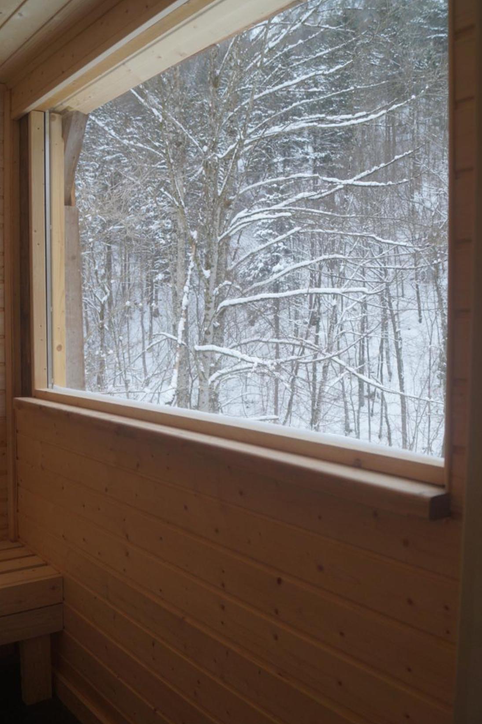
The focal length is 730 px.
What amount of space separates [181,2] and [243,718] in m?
1.84

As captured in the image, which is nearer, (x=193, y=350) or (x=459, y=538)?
(x=459, y=538)

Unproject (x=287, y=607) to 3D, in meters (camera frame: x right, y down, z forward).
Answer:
(0.10, 0.53, 1.59)

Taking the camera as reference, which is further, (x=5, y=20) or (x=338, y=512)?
(x=5, y=20)

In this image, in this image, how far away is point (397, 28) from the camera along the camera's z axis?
1.50 meters

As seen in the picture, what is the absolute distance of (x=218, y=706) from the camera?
1833mm

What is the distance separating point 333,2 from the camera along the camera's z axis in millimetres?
1734

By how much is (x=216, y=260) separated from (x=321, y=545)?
1.07m

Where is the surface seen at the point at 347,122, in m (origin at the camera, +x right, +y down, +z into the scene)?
(0.24, -0.54, 1.64)

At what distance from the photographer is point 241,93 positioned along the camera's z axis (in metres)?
2.20

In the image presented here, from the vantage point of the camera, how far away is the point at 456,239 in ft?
3.93

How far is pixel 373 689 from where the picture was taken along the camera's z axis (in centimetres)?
137

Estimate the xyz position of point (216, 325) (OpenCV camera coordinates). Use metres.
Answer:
(-0.08, -0.11, 2.26)

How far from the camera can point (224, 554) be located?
70.8 inches

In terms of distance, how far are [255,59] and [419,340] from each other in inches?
44.5

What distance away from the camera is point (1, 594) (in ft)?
8.52

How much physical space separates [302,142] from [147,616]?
4.66 ft

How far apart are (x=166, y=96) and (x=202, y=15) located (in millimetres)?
604

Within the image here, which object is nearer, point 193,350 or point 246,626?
point 246,626

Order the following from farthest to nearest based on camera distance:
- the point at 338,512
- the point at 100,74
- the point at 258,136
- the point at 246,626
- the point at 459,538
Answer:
the point at 100,74 → the point at 258,136 → the point at 246,626 → the point at 338,512 → the point at 459,538

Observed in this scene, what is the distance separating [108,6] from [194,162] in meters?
0.54

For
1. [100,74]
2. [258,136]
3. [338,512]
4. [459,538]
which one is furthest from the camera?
[100,74]

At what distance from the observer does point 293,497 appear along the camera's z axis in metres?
1.56
